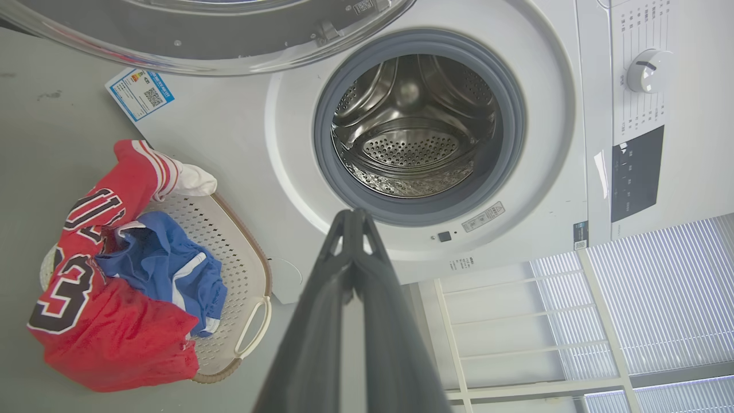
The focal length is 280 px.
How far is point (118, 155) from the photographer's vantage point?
351 mm

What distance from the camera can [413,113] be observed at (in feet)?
2.717

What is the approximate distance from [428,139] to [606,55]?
519 millimetres

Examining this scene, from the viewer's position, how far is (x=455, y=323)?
6.156 ft

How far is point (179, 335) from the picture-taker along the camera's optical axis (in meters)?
0.315

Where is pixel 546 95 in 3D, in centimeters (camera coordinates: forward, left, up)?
(40.9, -27.3, 15.3)

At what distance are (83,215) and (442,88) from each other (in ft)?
2.541

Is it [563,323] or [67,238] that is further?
[563,323]

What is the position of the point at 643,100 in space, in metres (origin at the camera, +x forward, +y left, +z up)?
(0.395, -0.418, 0.146)

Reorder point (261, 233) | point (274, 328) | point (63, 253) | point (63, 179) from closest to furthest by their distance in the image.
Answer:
point (63, 253) < point (63, 179) < point (261, 233) < point (274, 328)

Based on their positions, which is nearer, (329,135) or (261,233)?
(329,135)

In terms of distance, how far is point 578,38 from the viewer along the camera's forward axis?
0.355 m

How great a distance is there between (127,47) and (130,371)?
1.092ft

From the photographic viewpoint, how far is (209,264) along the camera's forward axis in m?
0.529

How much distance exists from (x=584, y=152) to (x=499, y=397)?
1.768 metres

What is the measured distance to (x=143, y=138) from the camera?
53.4 cm

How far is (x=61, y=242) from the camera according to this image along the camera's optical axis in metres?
0.271

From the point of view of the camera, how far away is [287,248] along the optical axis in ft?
2.041

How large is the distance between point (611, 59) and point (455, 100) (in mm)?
435

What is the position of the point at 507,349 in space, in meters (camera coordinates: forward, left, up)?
(1.677, -0.876, -0.919)

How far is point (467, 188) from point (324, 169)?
267mm

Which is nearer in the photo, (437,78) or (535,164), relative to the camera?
(535,164)

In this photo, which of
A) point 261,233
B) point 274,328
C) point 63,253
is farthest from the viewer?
point 274,328
